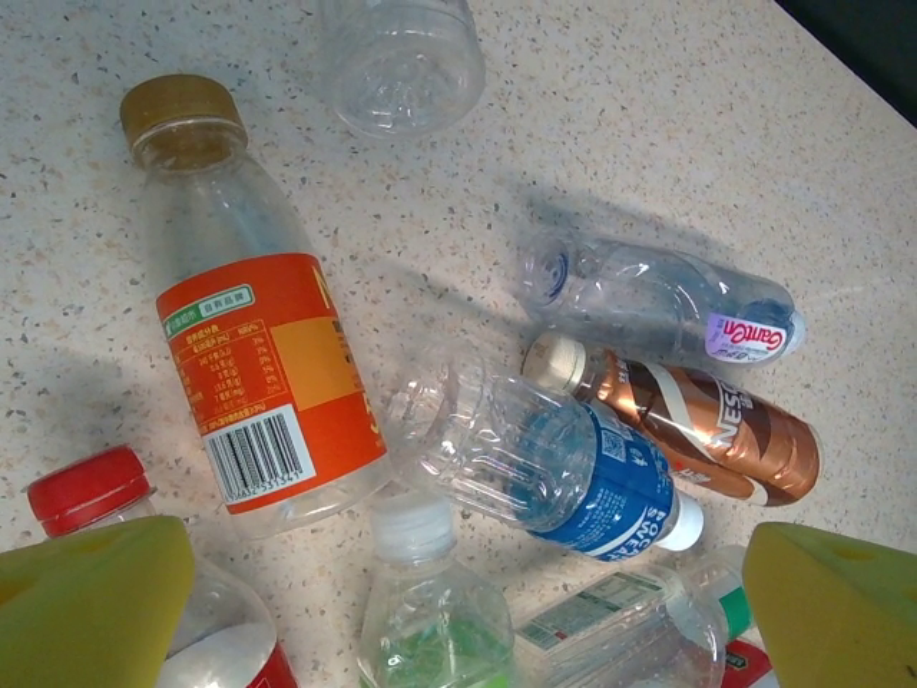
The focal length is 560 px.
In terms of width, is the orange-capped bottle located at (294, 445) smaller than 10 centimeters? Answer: Yes.
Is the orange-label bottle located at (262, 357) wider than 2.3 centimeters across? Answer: Yes.
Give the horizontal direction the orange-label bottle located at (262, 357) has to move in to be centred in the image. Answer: Right.
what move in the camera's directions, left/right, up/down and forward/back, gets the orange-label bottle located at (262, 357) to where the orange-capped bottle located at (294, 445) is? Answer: 1.0 centimeters right, 2.7 centimeters down, 0.1 centimeters back.
